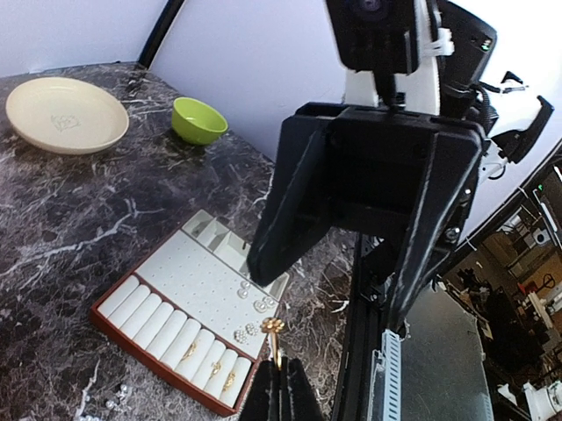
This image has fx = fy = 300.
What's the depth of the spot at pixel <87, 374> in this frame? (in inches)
7.5 inches.
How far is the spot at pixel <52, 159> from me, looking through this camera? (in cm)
31.3 centimeters.
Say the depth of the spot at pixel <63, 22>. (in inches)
15.9 inches.
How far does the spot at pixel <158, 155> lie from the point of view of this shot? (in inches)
17.9 inches.
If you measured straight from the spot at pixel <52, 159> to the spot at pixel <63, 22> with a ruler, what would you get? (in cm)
33.8 centimeters.
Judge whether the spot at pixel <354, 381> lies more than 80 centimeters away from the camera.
No.
